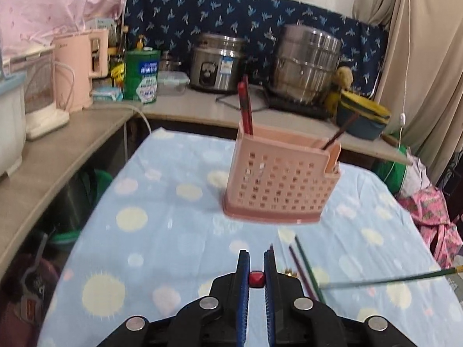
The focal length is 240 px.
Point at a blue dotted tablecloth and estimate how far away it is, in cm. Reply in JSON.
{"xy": [162, 237], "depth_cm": 33.0}
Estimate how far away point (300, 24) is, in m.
0.993
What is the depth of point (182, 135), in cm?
60.6
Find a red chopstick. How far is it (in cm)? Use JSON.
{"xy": [257, 278], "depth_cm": 11.3}
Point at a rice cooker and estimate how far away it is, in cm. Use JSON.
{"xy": [217, 64], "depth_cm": 86.0}
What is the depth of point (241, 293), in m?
0.089
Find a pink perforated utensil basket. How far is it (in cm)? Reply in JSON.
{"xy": [279, 179], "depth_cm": 36.6}
